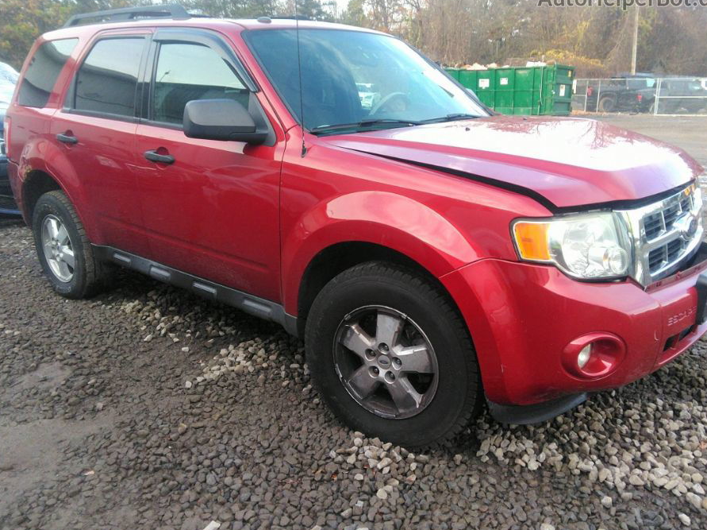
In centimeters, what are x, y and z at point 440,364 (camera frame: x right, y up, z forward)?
(34, -38, 231)

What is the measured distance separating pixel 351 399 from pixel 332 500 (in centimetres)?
47

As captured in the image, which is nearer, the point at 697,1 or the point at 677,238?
the point at 677,238

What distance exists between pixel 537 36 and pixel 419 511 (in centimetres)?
4469

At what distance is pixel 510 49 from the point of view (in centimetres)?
4108

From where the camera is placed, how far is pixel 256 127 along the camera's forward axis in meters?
2.73

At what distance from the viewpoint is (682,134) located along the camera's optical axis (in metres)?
18.0

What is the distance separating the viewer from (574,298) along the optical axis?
2.00m

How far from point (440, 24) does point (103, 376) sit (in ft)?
106

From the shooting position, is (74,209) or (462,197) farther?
(74,209)

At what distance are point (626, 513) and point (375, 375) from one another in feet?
3.51

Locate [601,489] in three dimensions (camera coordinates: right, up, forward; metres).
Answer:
(0.95, -0.86, 2.29)

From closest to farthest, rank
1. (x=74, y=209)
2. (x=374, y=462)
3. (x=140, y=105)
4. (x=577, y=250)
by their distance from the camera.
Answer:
(x=577, y=250) < (x=374, y=462) < (x=140, y=105) < (x=74, y=209)

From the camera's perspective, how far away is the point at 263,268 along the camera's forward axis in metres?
2.92

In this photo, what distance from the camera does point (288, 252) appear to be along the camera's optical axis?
273cm

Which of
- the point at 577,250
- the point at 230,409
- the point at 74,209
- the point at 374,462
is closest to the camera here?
the point at 577,250

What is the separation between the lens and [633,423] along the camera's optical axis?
267 cm

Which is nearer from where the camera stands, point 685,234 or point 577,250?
point 577,250

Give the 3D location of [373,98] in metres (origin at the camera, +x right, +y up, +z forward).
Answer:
(0.10, 0.87, 3.14)

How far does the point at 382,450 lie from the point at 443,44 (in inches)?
1307

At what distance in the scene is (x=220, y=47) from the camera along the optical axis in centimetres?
303

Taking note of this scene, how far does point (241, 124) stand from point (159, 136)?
82cm

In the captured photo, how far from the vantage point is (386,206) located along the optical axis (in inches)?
91.6
